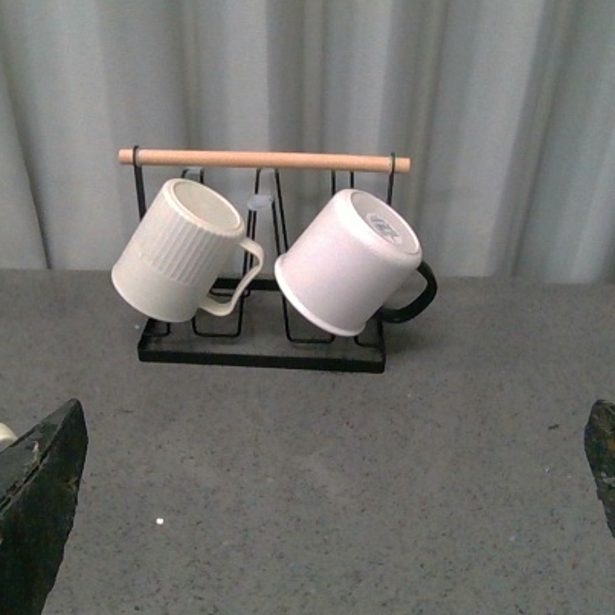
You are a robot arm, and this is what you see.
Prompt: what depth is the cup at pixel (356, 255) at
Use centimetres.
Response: 45.2 centimetres or so.

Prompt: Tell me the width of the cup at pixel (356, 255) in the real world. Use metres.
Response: Something like 0.112 metres.

